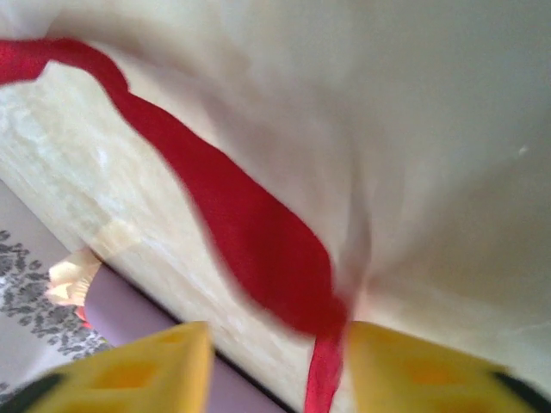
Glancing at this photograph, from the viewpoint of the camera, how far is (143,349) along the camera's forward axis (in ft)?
0.241

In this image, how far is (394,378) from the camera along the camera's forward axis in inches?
2.47

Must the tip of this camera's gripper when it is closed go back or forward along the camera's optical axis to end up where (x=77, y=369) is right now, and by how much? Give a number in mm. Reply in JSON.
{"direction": "back", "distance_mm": 28}

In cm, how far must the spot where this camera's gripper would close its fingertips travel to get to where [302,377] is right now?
13.0

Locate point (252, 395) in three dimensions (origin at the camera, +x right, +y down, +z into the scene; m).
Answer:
(-0.021, 0.166, 0.302)

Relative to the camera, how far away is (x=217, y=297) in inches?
7.66

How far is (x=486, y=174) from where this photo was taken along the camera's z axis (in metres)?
0.055

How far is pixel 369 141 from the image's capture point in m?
0.064

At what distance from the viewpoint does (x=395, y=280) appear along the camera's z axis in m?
0.088

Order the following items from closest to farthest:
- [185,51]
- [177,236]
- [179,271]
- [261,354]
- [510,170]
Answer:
[510,170], [185,51], [177,236], [179,271], [261,354]

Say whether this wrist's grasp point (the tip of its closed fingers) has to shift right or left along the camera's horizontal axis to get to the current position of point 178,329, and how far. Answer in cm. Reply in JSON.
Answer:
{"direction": "left", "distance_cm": 2.5}

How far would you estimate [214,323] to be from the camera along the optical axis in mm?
245

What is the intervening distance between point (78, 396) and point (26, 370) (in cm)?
57.2

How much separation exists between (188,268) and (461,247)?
0.504ft

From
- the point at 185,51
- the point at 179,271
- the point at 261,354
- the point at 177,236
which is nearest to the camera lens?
the point at 185,51

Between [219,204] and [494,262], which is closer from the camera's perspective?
[494,262]

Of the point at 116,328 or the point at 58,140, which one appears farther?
the point at 116,328

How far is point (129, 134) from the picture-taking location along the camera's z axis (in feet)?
0.399

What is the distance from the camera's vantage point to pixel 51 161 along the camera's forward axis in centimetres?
21.0

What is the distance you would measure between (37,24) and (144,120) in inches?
2.05

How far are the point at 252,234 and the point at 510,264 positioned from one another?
0.058 m

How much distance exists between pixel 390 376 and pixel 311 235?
0.040 meters

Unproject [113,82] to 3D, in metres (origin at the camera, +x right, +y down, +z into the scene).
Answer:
(-0.048, -0.038, 0.098)

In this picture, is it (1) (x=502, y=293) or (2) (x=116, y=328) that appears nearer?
(1) (x=502, y=293)

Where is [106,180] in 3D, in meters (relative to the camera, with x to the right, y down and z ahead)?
(-0.086, -0.015, 0.171)

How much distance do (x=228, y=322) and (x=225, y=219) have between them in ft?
0.477

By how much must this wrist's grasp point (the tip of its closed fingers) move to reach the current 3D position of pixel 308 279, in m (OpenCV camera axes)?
(0.008, -0.016, 0.000)
